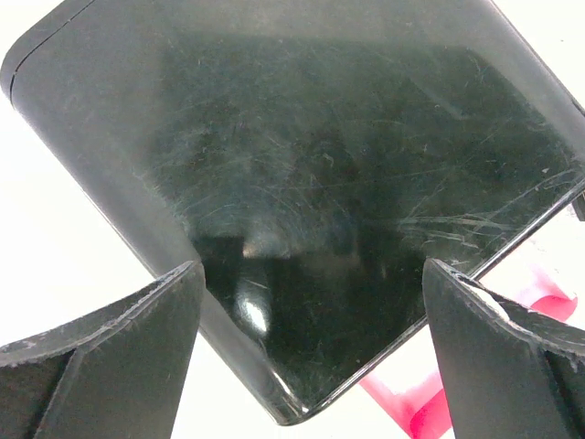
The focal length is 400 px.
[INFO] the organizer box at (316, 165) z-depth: 0.149 m
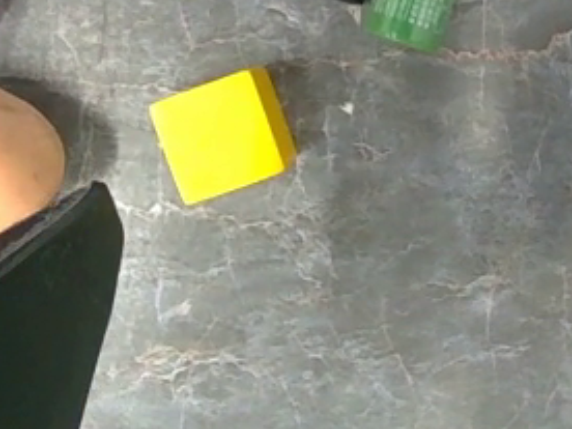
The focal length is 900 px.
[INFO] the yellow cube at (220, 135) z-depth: 0.207 m
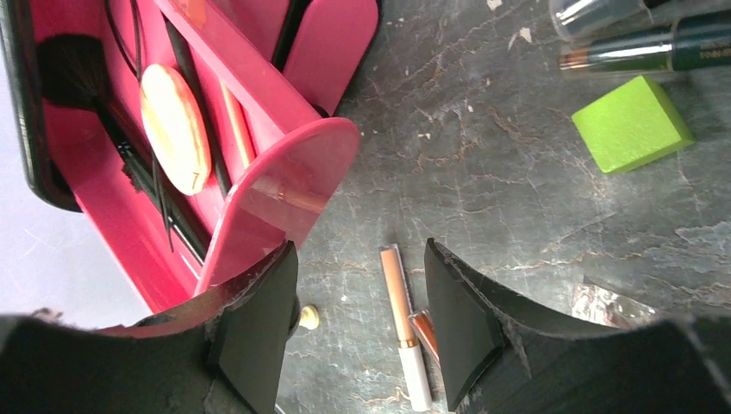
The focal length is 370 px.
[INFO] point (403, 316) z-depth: 0.237 m
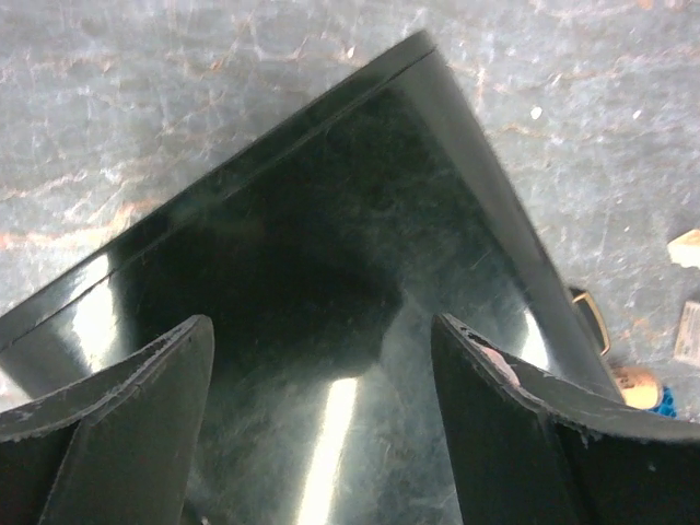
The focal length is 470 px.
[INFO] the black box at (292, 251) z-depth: 0.154 m
